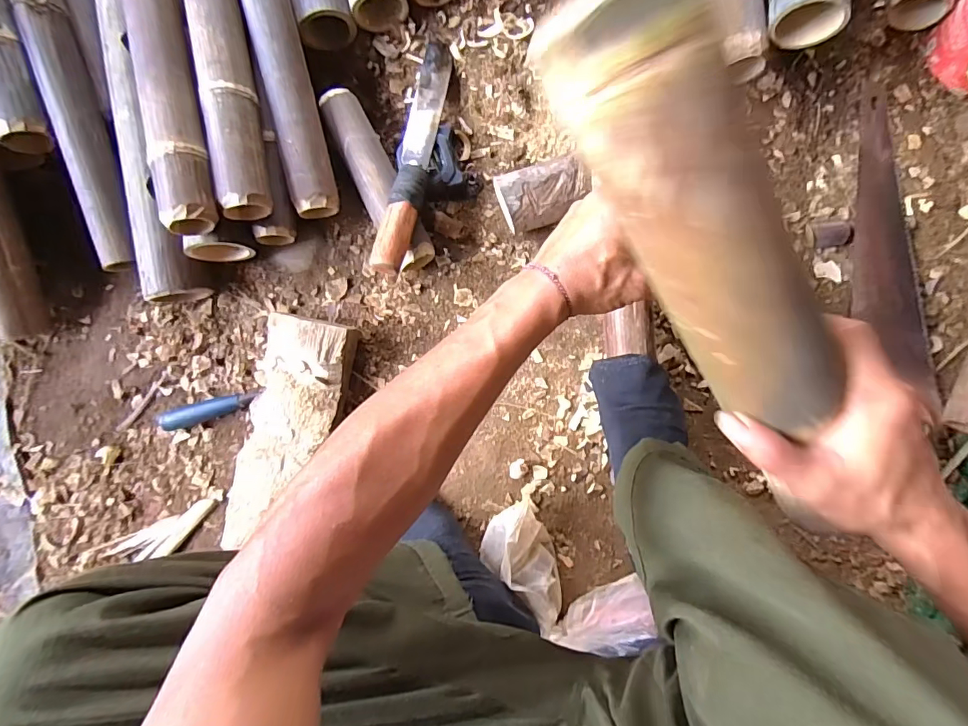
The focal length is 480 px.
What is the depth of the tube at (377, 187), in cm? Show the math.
Edge pixels: (330, 88), (419, 268)
Physical size ≈ 25.5 cm
Size in the image = √((419 - 330)² + (268 - 88)²) = 201 px
Depth = focal length · physical size / size in the image = 480 · 25.5 / 201 = 60.9 cm
